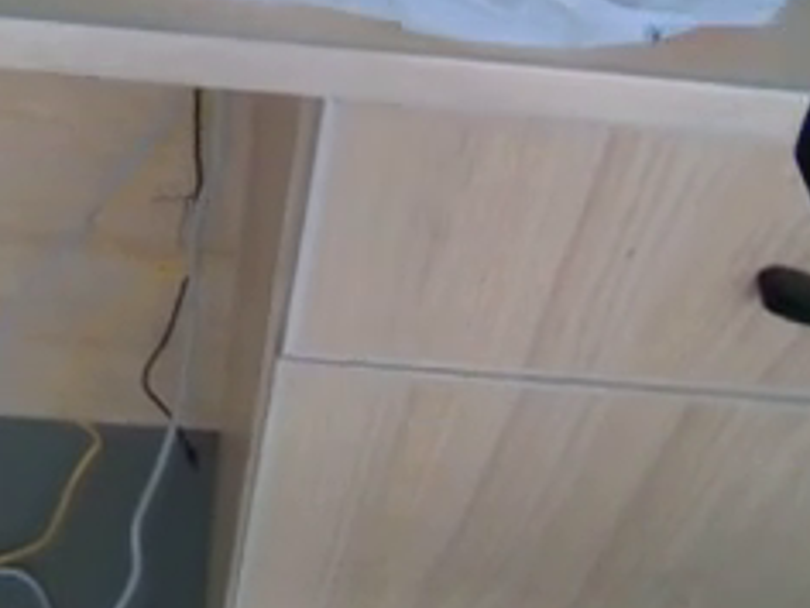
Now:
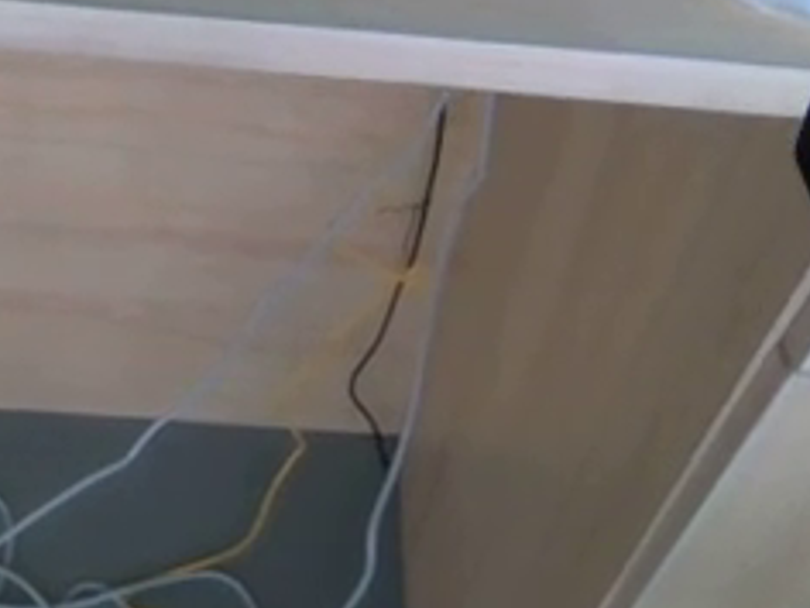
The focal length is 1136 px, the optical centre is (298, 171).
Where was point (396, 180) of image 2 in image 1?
[159, 168]
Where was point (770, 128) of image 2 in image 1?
[286, 102]
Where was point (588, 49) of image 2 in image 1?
out of view
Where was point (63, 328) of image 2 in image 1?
out of view
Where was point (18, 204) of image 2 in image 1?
out of view
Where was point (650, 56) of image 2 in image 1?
out of view
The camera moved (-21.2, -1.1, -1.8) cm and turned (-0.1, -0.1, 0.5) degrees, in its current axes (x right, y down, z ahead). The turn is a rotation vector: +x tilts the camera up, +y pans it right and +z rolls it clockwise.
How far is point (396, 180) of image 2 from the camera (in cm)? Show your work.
Same point in image 1: (159, 168)
Lens distortion: small
Corrected for the turn = (159, 168) rotated by (0.1, 0.1, -0.5) degrees = (161, 167)
Parallax in x = 161 - 396 = -235 px
Pixels from centre = 161 - 298 = -137 px
Depth = (focal length * move right - pixels from centre * move ahead) / parallax = (1136 * (-21.2) - (-137) * (-1.8)) / (-235) = (-24083.2 - 246.6) / (-235) = -24329.8 / (-235) = 103.5 cm
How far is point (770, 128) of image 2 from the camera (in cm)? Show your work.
Same point in image 1: (286, 102)
Lens distortion: small
Corrected for the turn = (286, 102) rotated by (0.1, 0.1, -0.5) degrees = (287, 100)
Parallax in x = 287 - 770 = -483 px
Pixels from centre = 287 - 298 = -11 px
Depth = (focal length * move right - pixels from centre * move ahead) / parallax = (1136 * (-21.2) - (-11) * (-1.8)) / (-483) = (-24083.2 - 19.8) / (-483) = -24103 / (-483) = 49.9 cm
